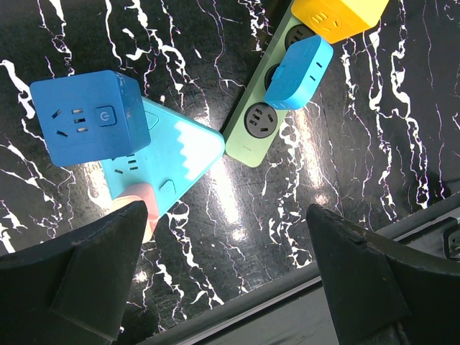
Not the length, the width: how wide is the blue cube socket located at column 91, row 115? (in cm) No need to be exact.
8 cm
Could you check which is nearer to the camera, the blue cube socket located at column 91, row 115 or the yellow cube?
The blue cube socket
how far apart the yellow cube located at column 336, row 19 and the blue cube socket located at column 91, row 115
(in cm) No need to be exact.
22 cm
